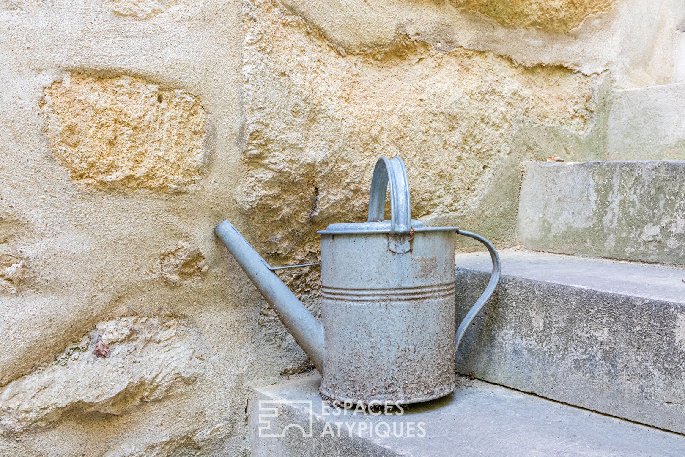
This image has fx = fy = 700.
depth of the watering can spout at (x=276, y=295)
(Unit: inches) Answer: 46.1
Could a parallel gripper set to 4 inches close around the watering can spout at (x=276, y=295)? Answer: Yep.
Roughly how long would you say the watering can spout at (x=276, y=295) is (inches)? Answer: 11.7
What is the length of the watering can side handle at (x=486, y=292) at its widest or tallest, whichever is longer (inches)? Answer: 7.4
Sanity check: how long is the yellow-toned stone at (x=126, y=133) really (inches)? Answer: 10.3
